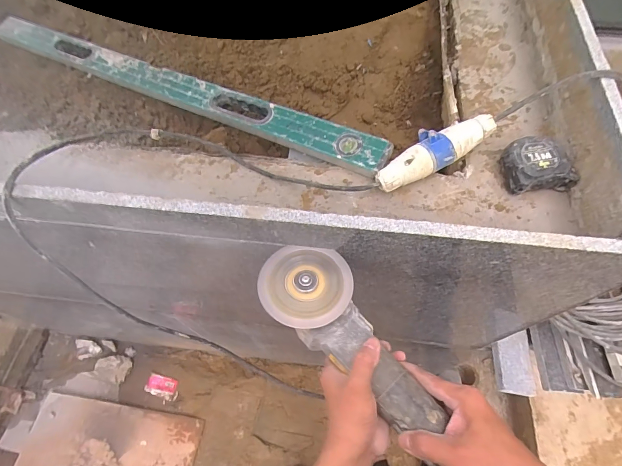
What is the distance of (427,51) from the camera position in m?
0.819

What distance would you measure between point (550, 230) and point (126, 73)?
2.654ft

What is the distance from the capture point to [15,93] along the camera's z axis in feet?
2.513

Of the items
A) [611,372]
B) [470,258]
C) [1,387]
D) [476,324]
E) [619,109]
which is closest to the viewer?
[470,258]

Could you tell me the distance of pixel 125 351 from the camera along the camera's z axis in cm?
137.8

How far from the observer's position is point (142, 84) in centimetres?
67.9

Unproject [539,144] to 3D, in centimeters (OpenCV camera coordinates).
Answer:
(33.0, -12.8, 49.1)

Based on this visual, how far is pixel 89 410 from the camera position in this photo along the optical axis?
49.83 inches

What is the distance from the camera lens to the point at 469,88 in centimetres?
61.9

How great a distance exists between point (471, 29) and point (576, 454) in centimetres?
142.9

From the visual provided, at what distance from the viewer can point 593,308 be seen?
73.5 cm

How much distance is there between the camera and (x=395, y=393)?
13.37 inches

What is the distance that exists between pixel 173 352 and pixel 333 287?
123.1 cm

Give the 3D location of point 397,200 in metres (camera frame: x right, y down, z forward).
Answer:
(0.129, -0.048, 0.507)

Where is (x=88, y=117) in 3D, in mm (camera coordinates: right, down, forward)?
(-407, -211, 632)

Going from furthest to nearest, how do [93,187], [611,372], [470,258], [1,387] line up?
[1,387]
[611,372]
[93,187]
[470,258]

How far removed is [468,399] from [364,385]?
0.100 metres

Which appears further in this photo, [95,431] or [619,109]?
[95,431]

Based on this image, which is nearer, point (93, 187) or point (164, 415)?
point (93, 187)

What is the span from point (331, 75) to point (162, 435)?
131.4 centimetres

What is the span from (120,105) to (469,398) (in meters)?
0.786

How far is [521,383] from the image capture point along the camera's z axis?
0.710 meters

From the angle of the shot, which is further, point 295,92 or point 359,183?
point 295,92
